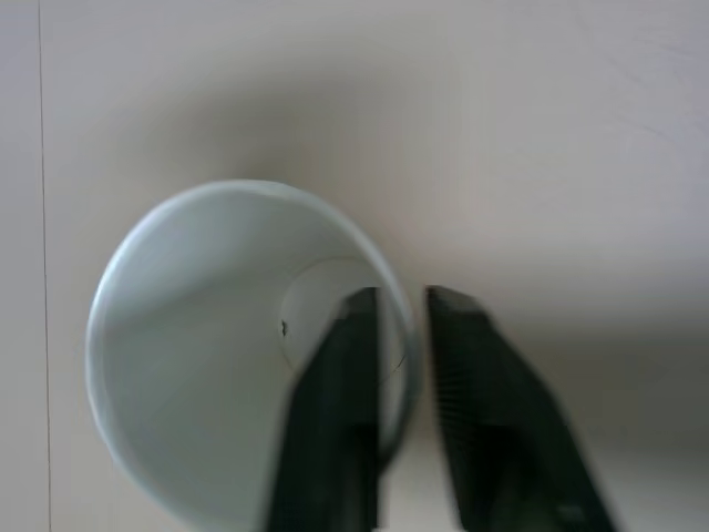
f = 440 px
<question>Kindly provide the distance between the surface at (115, 358) and the surface at (117, 320). Roughly is fine.</question>
<answer>9 millimetres</answer>
<question>Depth check: which is nearer the camera, the surface at (305, 392) or the surface at (180, 224)?</question>
<answer>the surface at (305, 392)</answer>
<question>Tell me the distance from the camera to the surface at (194, 514). Roughly is fine.</question>
<answer>94 millimetres</answer>
<question>what depth is the surface at (134, 323) at
Roughly is fine.</question>
<answer>106 millimetres</answer>
<question>Does the surface at (275, 317) lie farther from the camera than the surface at (117, 320)?</question>
<answer>yes</answer>
<question>Tell me how far it is between the surface at (180, 224) and the surface at (305, 392). Roughly is fine.</question>
<answer>55 millimetres</answer>
<question>Can you tell how far the surface at (115, 358) is from the camera? Roughly is fine.</question>
<answer>103 millimetres</answer>
